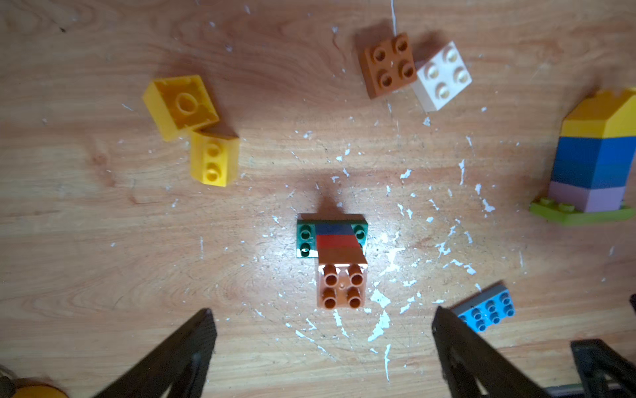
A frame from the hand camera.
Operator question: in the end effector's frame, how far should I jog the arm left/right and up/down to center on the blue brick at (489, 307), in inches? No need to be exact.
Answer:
Right by 7 in; down by 4 in
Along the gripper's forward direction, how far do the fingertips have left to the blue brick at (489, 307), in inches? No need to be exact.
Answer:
Around 4 in
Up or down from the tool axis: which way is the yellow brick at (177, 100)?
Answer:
Up
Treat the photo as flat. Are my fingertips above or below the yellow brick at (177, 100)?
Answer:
Below
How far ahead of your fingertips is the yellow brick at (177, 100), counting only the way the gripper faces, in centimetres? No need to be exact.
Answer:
Around 10 cm
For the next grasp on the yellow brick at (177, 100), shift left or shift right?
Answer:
Left
